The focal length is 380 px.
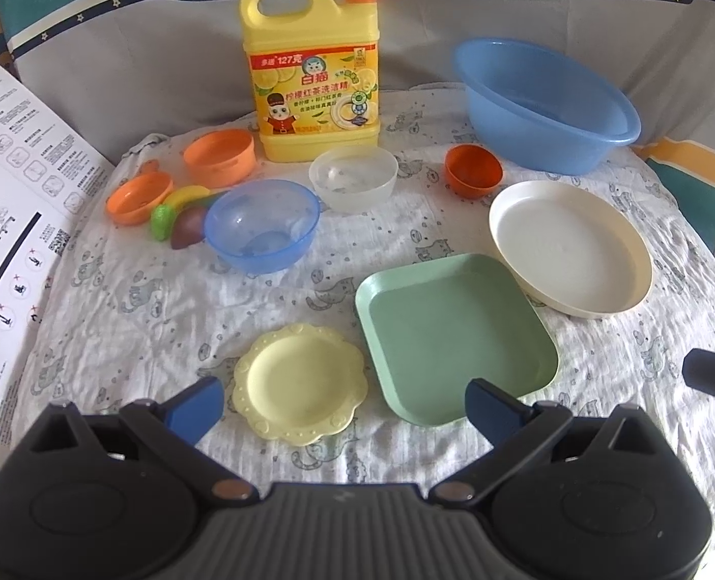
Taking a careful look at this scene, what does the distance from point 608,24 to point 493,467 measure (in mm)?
682

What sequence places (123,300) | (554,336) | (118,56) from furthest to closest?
(118,56)
(123,300)
(554,336)

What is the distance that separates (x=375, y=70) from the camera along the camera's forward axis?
1.230ft

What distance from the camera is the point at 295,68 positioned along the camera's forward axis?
1.168ft

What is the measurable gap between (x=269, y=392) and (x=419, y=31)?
540mm

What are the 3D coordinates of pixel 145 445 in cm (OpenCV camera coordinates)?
(-4.7, 3.5, 7.0)

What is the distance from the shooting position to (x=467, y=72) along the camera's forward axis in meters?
0.392

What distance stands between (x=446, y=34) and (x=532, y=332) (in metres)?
0.471

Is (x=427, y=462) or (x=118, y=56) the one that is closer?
(x=427, y=462)

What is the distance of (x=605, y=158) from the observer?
45.7 cm

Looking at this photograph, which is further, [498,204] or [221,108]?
[221,108]

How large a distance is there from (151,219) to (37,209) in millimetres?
243

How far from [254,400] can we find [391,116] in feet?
1.340

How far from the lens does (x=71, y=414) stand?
7.3 centimetres

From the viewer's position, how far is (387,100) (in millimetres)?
501

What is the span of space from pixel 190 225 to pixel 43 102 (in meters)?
0.489

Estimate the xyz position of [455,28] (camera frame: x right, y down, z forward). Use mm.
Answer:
(156, -403, 468)

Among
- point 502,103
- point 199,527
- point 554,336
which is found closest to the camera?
point 199,527

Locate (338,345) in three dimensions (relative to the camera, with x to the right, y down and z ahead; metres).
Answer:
(-0.014, 0.042, 0.283)

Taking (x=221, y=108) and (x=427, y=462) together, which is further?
(x=221, y=108)

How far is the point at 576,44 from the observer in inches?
17.43

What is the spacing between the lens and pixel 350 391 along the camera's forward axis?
258 mm

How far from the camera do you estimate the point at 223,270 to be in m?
0.344
